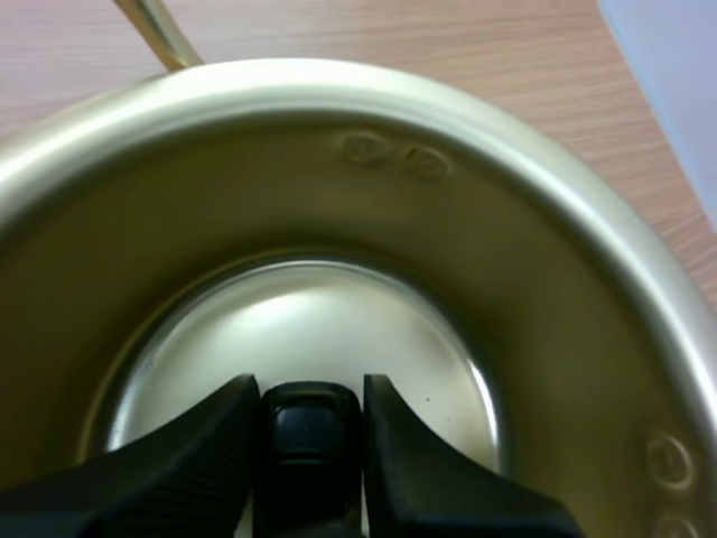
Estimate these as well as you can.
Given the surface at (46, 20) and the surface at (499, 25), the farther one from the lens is the surface at (499, 25).
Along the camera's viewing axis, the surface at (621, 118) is nineteen centimetres out.
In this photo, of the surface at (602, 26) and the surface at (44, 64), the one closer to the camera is the surface at (44, 64).
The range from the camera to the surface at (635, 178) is eighteen centimetres.
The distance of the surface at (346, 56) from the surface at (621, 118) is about twelve centimetres.
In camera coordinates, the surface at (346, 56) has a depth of seventeen centimetres.
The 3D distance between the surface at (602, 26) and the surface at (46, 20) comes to twenty-three centimetres.
